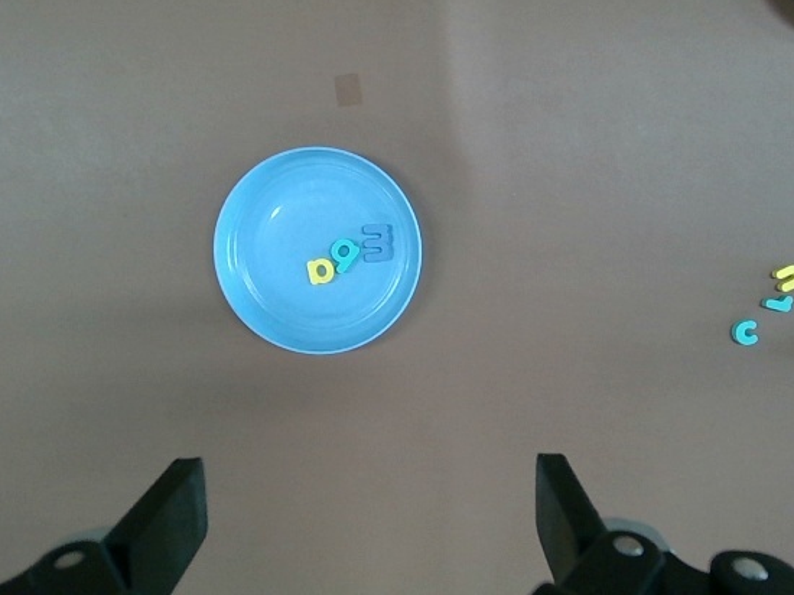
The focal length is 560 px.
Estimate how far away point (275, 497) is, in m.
0.583
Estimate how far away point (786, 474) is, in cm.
57.6
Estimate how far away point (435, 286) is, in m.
0.558
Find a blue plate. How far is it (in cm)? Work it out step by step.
Location: (306, 198)
Edge pixels: (214, 250), (420, 250)
Size in the image = 420 − 214 = 206 px
True size ≈ 19.7 cm
Distance from the camera = focal length × true size ÷ size in the image = 560 × 19.7 ÷ 206 = 53.6 cm
